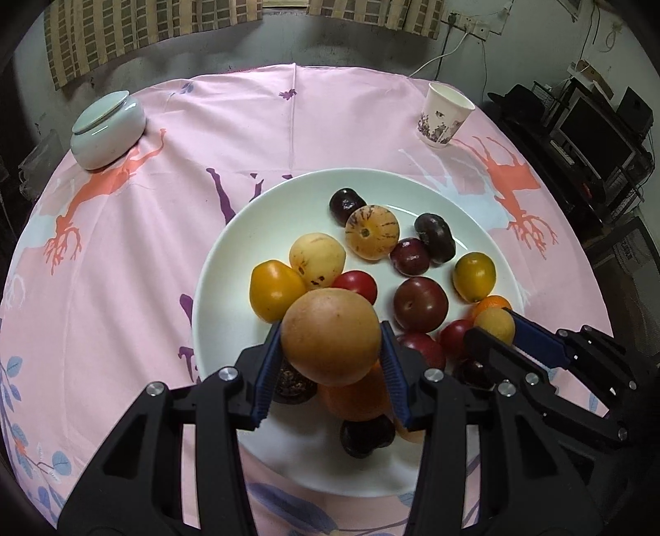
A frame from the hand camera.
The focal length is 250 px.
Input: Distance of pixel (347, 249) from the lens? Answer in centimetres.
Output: 20.8 cm.
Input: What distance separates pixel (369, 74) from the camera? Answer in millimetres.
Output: 423 mm.
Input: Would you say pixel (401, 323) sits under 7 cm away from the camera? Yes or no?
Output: No.
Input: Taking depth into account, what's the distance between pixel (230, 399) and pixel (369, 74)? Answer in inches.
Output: 22.7 in.
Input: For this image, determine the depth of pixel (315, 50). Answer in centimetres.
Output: 70.5 cm.
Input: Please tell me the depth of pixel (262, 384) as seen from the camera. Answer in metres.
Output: 0.077 m.
